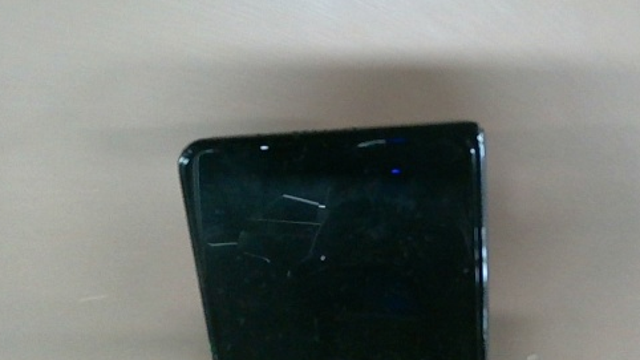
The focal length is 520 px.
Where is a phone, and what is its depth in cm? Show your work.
Location: (339, 239)
Opposite edges: (211, 346), (486, 329)
Apparent span = sqrt((486 - 211)^2 + (346 - 329)^2) = 276 px
Actual span ≈ 6.7 cm
Distance from the camera = focal length * actual span / apparent span = 520 * 6.7 / 276 = 12.6 cm
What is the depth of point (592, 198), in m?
0.174
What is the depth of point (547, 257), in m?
0.181
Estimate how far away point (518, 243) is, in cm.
17.9
